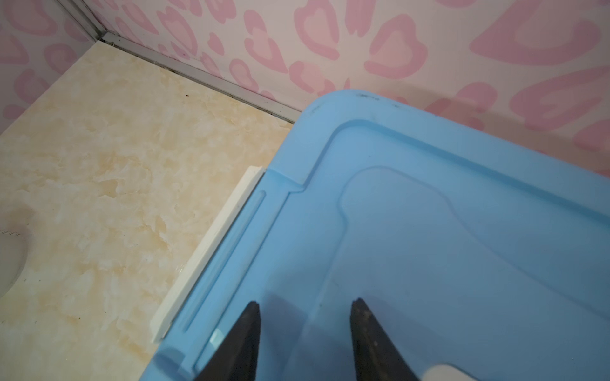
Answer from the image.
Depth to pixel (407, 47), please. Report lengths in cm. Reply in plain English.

Around 20.9 centimetres.

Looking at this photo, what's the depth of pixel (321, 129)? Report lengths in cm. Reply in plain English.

That's 12.3 centimetres.

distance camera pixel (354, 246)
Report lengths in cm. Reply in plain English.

Looks like 10.7 centimetres.

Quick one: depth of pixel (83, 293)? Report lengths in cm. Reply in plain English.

Pixel (83, 293) sits about 28.2 centimetres away.

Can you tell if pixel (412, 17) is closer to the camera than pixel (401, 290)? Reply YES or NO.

NO

